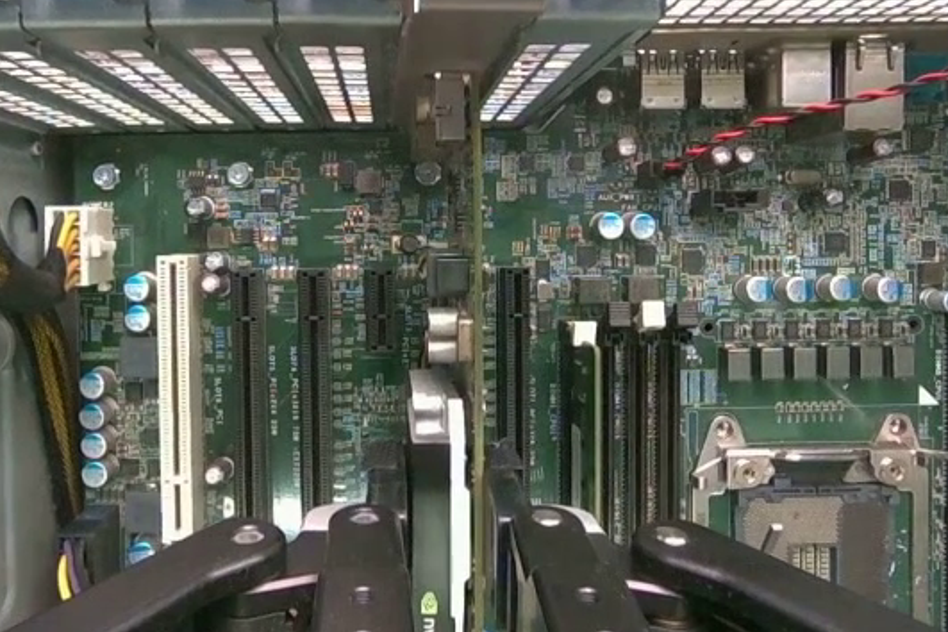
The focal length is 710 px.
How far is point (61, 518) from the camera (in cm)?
21.3
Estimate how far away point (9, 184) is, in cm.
19.5
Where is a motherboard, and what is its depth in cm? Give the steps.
Pixel: (715, 340)
Opposite edges: (81, 338), (947, 354)
Span in the image = √((947 - 81)² + (354 - 338)²) = 866 px
Actual span ≈ 27.5 cm
Distance = focal length · actual span / span in the image = 710 · 27.5 / 866 = 22.5 cm
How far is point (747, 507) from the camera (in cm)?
21.9
